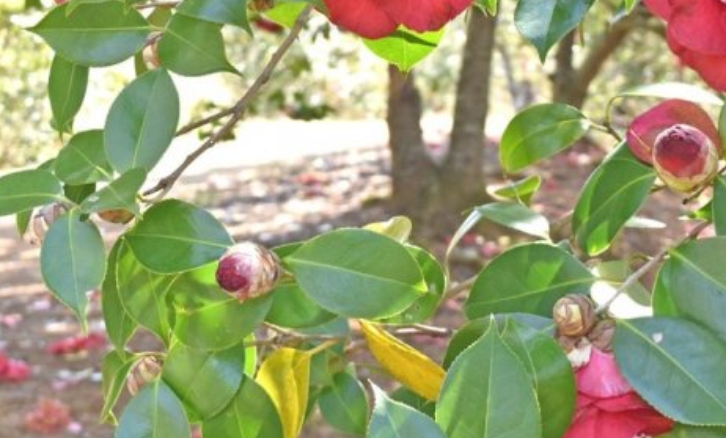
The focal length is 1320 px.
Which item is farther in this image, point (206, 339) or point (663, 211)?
point (663, 211)

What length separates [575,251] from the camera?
1060 millimetres

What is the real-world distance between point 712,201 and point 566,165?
638cm

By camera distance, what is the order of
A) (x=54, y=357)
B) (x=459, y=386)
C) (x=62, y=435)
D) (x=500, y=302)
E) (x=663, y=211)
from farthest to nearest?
(x=663, y=211), (x=54, y=357), (x=62, y=435), (x=500, y=302), (x=459, y=386)

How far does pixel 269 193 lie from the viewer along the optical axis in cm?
733

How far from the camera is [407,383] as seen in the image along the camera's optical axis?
102 cm

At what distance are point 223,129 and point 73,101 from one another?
0.11 meters

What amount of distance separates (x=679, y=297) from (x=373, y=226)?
0.32m

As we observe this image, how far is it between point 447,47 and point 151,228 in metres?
11.8

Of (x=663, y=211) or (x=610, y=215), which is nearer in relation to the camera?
(x=610, y=215)

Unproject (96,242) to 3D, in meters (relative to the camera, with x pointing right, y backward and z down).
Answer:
(-0.17, -0.88, 0.02)

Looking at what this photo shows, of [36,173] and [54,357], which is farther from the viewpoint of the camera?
[54,357]

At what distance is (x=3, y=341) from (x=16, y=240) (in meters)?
2.24

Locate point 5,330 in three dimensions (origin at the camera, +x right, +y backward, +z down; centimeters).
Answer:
(-134, -509, 42)

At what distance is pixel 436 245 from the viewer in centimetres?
537

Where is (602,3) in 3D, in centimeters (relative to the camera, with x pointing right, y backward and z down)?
(92, -499, -82)

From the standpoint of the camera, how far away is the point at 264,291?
2.87ft

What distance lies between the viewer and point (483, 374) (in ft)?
2.47

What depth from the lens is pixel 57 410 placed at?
13.1 ft

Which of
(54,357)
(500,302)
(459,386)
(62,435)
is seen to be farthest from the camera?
(54,357)

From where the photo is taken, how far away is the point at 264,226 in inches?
246

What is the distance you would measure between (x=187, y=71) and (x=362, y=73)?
9461 millimetres

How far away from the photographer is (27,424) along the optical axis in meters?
3.97
